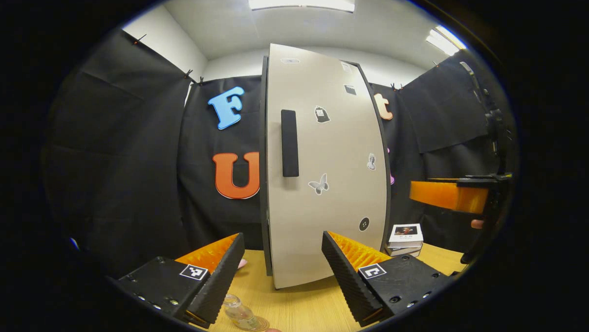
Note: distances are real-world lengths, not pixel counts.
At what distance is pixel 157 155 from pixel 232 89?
66.7 cm

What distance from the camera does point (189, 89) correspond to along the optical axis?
78.4cm

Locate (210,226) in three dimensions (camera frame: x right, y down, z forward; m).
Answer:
(-0.470, 0.391, 0.732)

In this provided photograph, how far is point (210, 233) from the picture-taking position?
73.7cm

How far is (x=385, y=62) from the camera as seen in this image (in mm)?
1171

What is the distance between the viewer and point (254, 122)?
2.775 ft

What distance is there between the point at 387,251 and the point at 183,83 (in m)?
1.51

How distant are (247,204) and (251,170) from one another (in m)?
0.20

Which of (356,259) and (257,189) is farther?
(257,189)

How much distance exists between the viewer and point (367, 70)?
1174 millimetres

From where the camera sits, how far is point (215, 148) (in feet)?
2.60

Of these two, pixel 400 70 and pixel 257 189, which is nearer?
pixel 257 189

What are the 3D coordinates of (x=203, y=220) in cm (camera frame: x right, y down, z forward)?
(-51.7, 35.7, 73.4)

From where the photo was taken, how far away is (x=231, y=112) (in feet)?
2.75

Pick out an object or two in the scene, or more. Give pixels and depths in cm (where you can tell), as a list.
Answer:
- booklet (405, 232): 51.8 cm
- tabletop (307, 306)
- coaster (261, 325)
- bottle (239, 315)
- cabinet door (327, 183)
- round button (363, 224)

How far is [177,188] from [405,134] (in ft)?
4.98

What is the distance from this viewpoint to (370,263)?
0.08 metres

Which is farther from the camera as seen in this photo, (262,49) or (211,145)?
(262,49)
